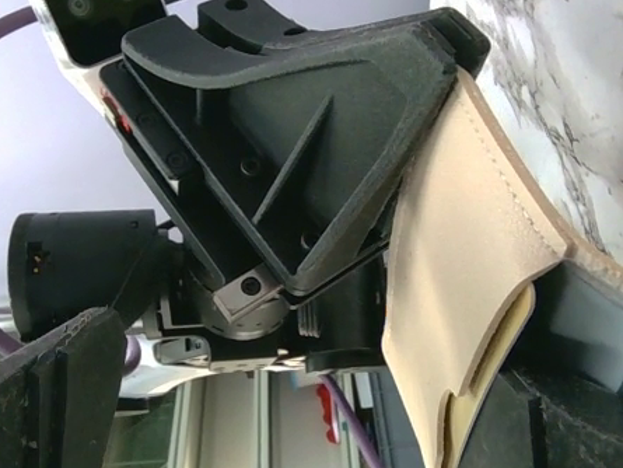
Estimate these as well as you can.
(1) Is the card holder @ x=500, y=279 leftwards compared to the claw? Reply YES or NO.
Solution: NO
